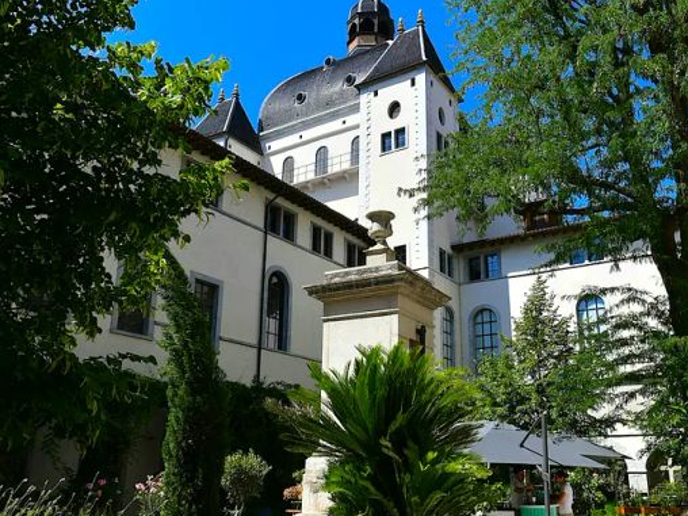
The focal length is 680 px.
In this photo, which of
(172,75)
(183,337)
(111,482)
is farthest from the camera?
(111,482)

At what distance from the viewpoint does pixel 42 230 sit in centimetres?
483

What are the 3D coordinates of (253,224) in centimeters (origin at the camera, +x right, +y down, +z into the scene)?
(-297, -112, 2303)

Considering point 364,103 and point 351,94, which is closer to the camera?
point 364,103

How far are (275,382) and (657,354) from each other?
11.4m

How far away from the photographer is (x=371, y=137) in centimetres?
3405

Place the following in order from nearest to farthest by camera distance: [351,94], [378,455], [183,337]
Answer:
[378,455] < [183,337] < [351,94]

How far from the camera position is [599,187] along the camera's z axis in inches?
505

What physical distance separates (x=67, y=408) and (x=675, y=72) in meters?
11.1

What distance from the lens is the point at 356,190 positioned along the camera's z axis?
37752 millimetres

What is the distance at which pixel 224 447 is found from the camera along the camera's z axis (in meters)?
9.11

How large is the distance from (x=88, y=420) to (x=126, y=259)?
129 cm

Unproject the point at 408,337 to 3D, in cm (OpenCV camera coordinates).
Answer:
(82, 101, 860)

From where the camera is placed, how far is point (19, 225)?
15.4 feet

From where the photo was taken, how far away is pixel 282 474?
63.2 ft

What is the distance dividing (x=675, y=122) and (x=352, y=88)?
114 feet

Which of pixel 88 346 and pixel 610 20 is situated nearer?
pixel 610 20

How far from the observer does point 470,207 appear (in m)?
14.1

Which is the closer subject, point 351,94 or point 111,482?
point 111,482

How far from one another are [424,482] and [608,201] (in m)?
9.54

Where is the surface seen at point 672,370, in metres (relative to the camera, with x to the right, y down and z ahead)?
(5.96, 2.04, 12.02)

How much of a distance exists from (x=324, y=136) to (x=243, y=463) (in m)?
36.0

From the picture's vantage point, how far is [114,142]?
17.4 feet
